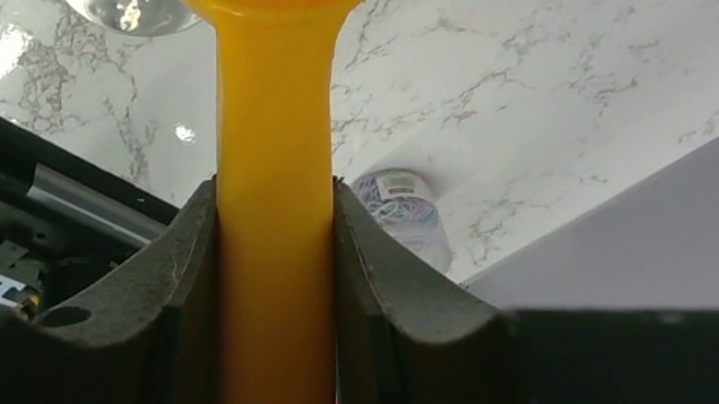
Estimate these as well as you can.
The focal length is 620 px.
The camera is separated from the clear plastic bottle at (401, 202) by 37.3 cm.
